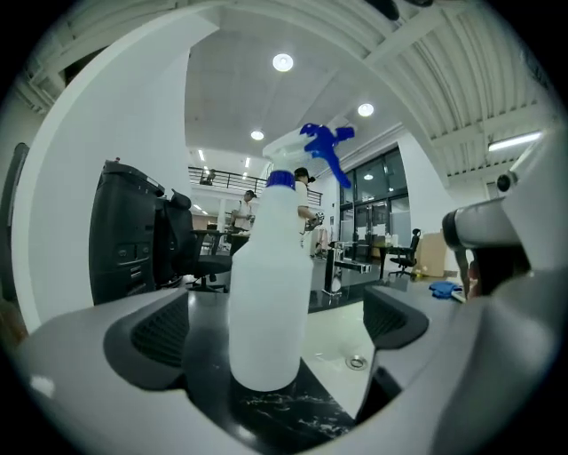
**farther from camera: the point at (294, 324) than the point at (307, 113)?**
no

**Depth estimate for the spray bottle at (265, 292), please. (Unit: cm)**
10.5

**How far away does the point at (219, 149) sit from the point where this was shot? (Unit: cm)**
544.2

